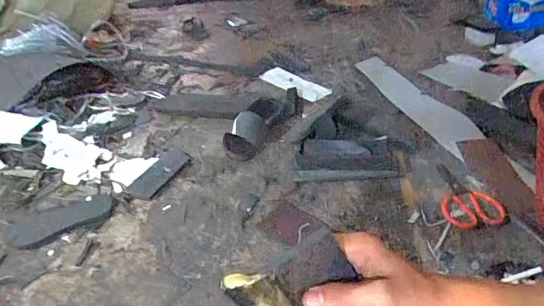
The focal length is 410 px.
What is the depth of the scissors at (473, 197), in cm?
86.0
